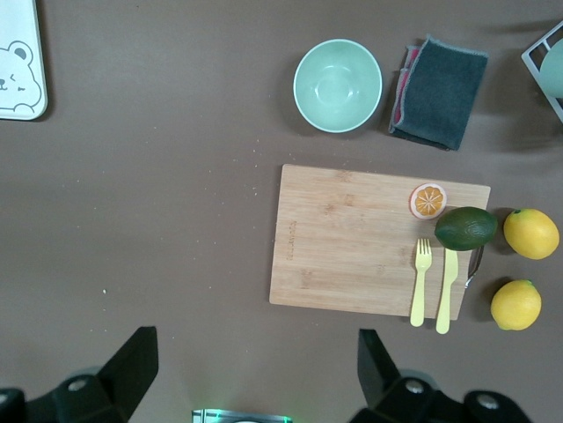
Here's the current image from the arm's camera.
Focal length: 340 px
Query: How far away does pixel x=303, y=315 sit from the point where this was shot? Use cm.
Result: 60.3cm.
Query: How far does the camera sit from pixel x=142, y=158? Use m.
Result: 0.540m.
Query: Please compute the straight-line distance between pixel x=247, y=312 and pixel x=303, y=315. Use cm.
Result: 9.8cm.
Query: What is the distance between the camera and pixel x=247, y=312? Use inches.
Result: 23.8in.
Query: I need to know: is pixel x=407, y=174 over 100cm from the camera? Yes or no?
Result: No.
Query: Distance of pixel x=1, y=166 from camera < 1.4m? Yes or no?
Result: Yes.
